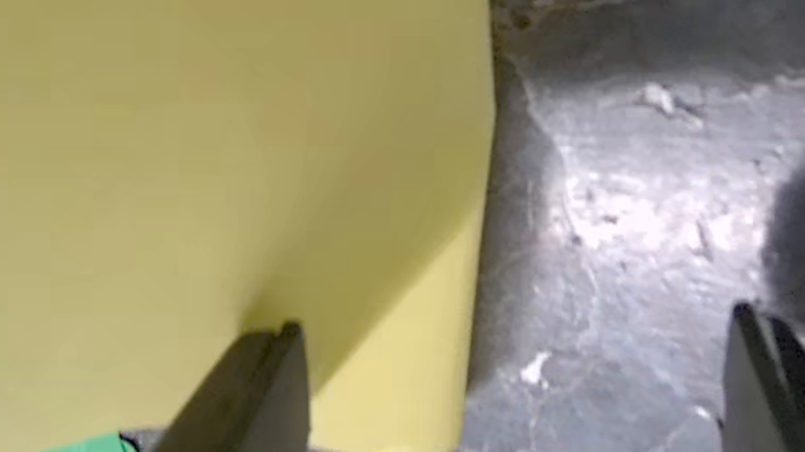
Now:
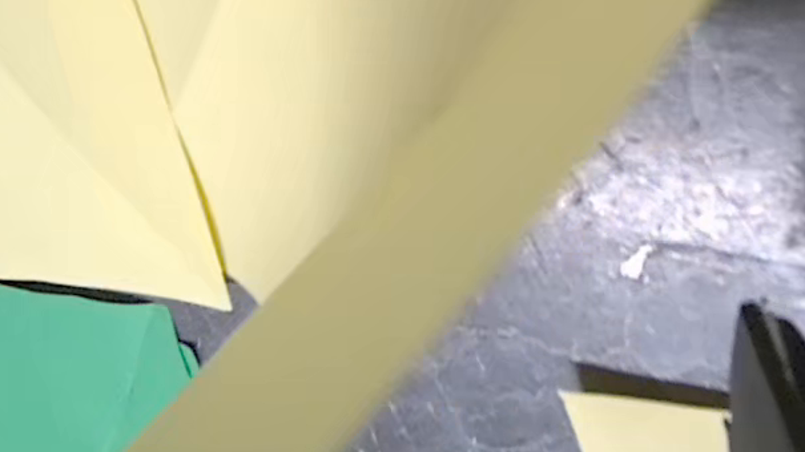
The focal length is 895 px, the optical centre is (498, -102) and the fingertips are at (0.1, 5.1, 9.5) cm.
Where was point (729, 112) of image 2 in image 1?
[607, 229]
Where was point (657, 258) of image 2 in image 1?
[553, 365]
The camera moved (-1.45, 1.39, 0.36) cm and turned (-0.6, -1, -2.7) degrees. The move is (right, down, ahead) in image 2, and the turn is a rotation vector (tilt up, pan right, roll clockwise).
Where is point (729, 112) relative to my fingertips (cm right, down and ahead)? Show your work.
Match in image 1: (607, 229)
Lens distortion: small
With the camera's turn undone = (607, 229) rotated by (0.6, 1, 2.7) degrees = (607, 224)
Parallax in x = 607 - 729 = -122 px
Pixels from centre = 607 - 498 = 109 px
Depth = (focal length * move right - pixels from centre * move ahead) / parallax = (895 * (-1.45) - 109 * 0.36) / (-122) = (-1297.75 - 39.24) / (-122) = -1336.99 / (-122) = 11.0 cm
Right of the camera = (x - centre x) * depth / focal length = (729 - 498) * 11.0 / 895 = 2.8 cm
Down from the camera = (y - centre y) * depth / focal length = (112 - (-102)) * 11.0 / 895 = 2.6 cm
Offset = (right, down, depth) - fingertips = (2.8, 2.6, 11.0) - (0.1, 5.1, 9.5) = (2.7, -2.5, 1.5) cm
Between the fingers? no
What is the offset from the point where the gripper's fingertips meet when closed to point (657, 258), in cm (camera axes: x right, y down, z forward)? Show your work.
Match in image 1: (553, 365)
Lens distortion: small
With the camera's turn undone = (553, 365) rotated by (0.6, 1, 2.7) degrees = (547, 356)
Parallax in x = 547 - 657 = -110 px
Pixels from centre = 547 - 498 = 49 px
Depth = (focal length * move right - pixels from centre * move ahead) / parallax = (895 * (-1.45) - 49 * 0.36) / (-110) = (-1297.75 - 17.64) / (-110) = -1315.39 / (-110) = 12.0 cm
Right of the camera ≈ 2.1 cm
Down from the camera ≈ 4.5 cm
Offset = (right, down, depth) - fingertips = (2.1, 4.5, 12.0) - (0.1, 5.1, 9.5) = (2.0, -0.6, 2.5) cm
Between the fingers? no
